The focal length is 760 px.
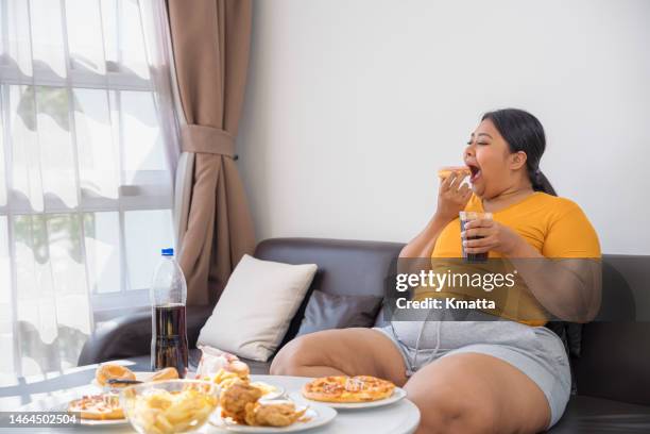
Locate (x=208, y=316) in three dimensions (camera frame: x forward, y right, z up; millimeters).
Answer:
(3201, -492, -420)

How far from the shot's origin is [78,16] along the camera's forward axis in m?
3.31

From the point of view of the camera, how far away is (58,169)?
3.23 meters

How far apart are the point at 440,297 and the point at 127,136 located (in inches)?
73.3

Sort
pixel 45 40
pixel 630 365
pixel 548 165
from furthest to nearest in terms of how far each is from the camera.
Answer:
pixel 45 40 → pixel 548 165 → pixel 630 365

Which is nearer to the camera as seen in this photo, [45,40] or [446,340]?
[446,340]

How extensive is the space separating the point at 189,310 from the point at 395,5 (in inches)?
60.3

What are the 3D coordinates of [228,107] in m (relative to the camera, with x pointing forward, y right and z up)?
(3.70, -0.47, 0.53)

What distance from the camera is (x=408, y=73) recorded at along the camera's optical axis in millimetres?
3008

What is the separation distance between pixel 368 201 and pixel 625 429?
1568 mm

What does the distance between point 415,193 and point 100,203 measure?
142 cm

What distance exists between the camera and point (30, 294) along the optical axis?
3.12 meters

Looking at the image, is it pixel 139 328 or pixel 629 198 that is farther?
pixel 139 328

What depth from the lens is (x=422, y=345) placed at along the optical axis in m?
2.12

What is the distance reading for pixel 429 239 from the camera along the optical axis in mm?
2418

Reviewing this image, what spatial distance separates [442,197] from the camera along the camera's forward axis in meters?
2.32

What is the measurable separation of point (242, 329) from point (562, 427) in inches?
53.8

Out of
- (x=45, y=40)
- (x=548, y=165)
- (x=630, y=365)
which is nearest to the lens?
(x=630, y=365)

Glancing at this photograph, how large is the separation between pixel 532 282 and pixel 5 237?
214 cm

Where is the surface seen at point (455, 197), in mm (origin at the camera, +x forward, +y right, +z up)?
(2301, 396, 60)

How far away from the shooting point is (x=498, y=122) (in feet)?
7.53

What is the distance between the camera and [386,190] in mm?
3107
